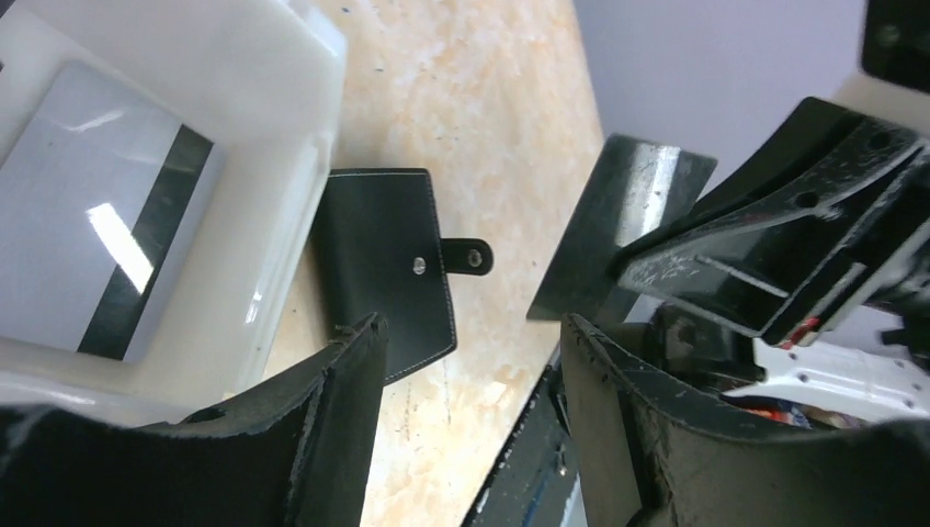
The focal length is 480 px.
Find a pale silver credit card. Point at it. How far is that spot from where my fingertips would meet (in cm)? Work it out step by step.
Where the fingertips would meet: pixel (472, 325), depth ≈ 14.9 cm
Pale silver credit card: pixel (111, 170), depth ≈ 15.3 cm
Ahead = object depth - fingertip depth = 15.3 - 14.9 = 0.4 cm
Right of the fingertips ≈ -11.9 cm
Down from the fingertips ≈ -5.0 cm
Total distance = sqrt(ahead^2 + right^2 + down^2) = sqrt(0.4^2 + (-11.9)^2 + (-5.0)^2) = 12.9 cm
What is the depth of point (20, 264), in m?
0.133
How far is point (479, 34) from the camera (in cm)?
36.9
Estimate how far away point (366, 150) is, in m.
0.257
